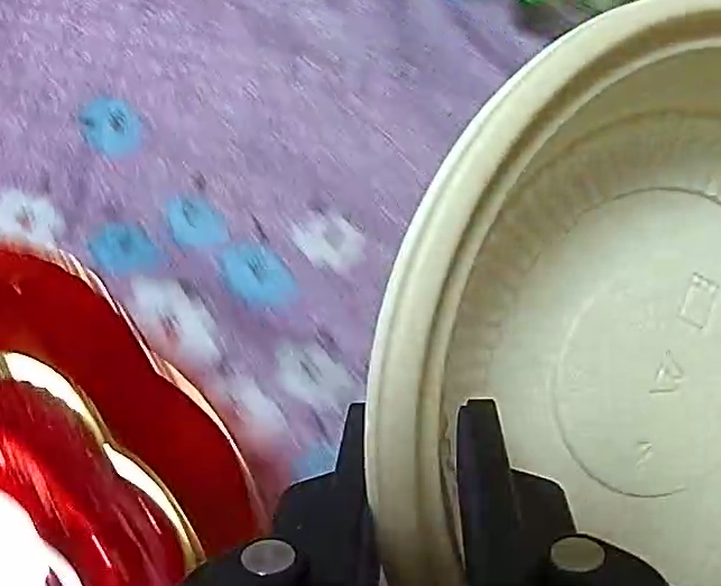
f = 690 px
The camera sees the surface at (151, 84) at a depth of 8.8 inches.
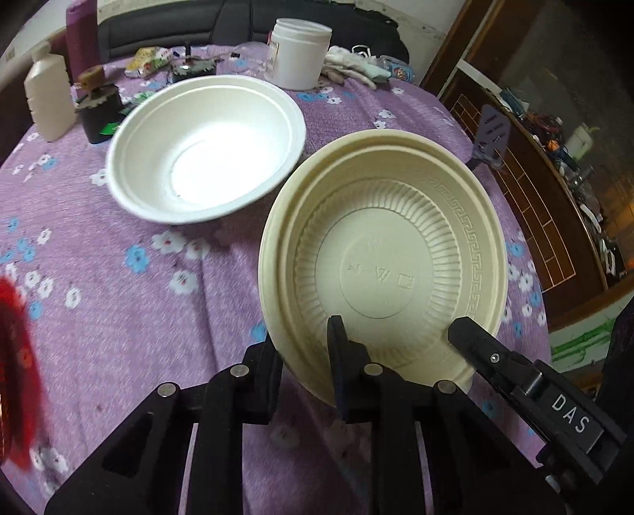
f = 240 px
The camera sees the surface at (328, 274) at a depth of 5.6 inches.
